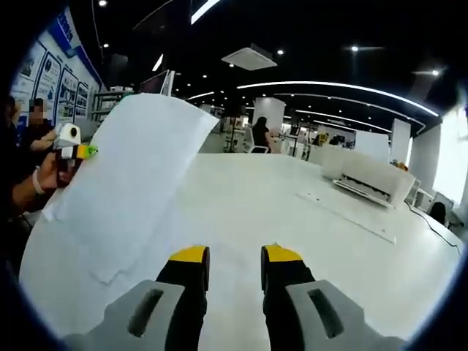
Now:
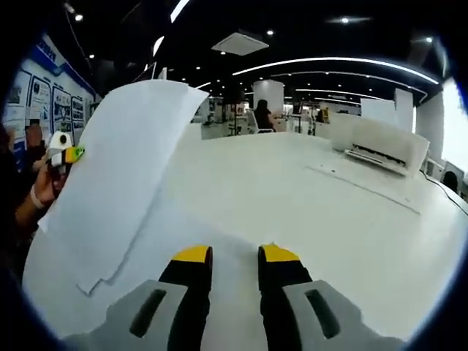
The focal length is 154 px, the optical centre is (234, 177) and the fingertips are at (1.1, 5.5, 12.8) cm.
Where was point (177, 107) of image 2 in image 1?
[193, 129]
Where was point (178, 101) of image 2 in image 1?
[195, 124]
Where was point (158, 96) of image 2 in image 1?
[176, 115]
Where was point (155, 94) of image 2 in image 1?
[173, 112]
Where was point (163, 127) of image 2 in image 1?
[179, 147]
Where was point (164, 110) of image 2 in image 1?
[180, 130]
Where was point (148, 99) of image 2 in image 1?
[167, 115]
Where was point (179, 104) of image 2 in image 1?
[195, 127]
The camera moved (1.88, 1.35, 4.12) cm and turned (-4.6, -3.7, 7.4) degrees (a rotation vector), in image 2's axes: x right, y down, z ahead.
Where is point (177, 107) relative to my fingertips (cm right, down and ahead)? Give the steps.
Same point in image 1: (193, 129)
Lens distortion: too large to triangulate
Depth by eye ~ 19.8 cm
Right of the camera ~ -8.4 cm
Down from the camera ~ -10.3 cm
From the fingertips = (right, down, depth) - fingertips = (-8.4, -10.3, 19.8) - (1.1, 5.5, 12.8) = (-9.5, -15.8, 7.0) cm
Between the fingers? no
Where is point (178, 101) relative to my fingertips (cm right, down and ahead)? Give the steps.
Same point in image 1: (195, 124)
Lens distortion: too large to triangulate
Depth by eye ~ 20.0 cm
Right of the camera ~ -8.4 cm
Down from the camera ~ -11.5 cm
From the fingertips = (right, down, depth) - fingertips = (-8.4, -11.5, 20.0) - (1.1, 5.5, 12.8) = (-9.5, -17.0, 7.2) cm
Between the fingers? no
